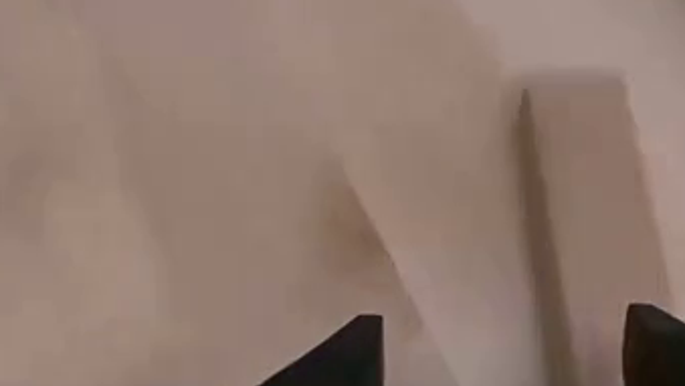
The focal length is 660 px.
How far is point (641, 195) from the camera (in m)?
0.14
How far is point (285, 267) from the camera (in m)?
0.15
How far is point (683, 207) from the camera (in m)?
0.16
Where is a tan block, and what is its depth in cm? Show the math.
Pixel: (589, 247)
Opposite edges: (530, 255), (659, 239)
Size in pixels = sqrt((659 - 530)^2 + (255 - 239)^2) = 130 px
Real size ≈ 2.8 cm
Distance = focal length * real size / size in pixels = 660 * 2.8 / 130 = 14.2 cm
